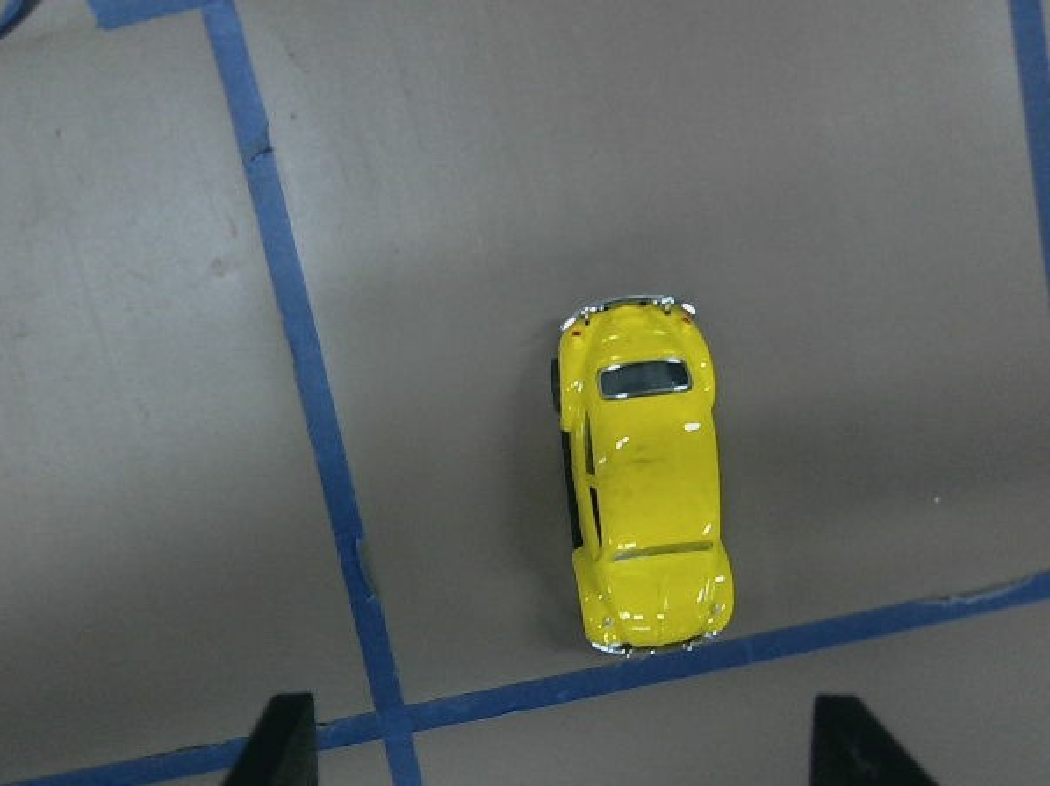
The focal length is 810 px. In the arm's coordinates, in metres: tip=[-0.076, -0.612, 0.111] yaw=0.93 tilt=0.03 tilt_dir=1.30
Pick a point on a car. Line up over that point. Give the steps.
Car: pixel (634, 367)
Going straight down, the gripper lands at: (523, 562)
Error right in the image ≈ 0.031 m
Error up in the image ≈ 0.066 m
Image right, in the arm's axes = (cos(yaw), sin(yaw)) = (cos(0.93), sin(0.93)) = (0.598, 0.802)
Image up, in the arm's axes = (-sin(yaw), cos(yaw)) = (-0.802, 0.598)
Move = error right × image right + error up × image up = 0.031 × (0.598, 0.802) + 0.066 × (-0.802, 0.598) = (-0.034, 0.064) m
Target = tip + move = (-0.076, -0.612) + (-0.034, 0.064) = (-0.110, -0.548) m
Length of the move = √((-0.034)² + 0.064²) = 0.072 m
Lined up before moving (within 0.02 m)? 0.072 ≥ 0.02, so no
